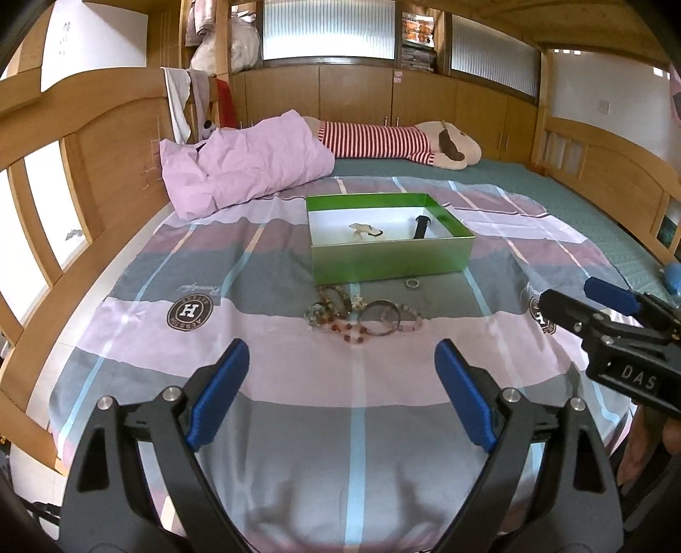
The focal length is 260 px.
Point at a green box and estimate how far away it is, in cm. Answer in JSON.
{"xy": [393, 254], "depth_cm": 39.0}
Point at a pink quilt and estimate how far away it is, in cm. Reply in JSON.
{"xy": [235, 167], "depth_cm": 65.6}
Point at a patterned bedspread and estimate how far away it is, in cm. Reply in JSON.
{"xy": [341, 446], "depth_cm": 21.6}
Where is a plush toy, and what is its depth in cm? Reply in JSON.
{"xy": [433, 143], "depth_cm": 104.2}
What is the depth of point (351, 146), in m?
1.062
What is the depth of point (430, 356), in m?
0.302
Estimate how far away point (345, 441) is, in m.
0.220
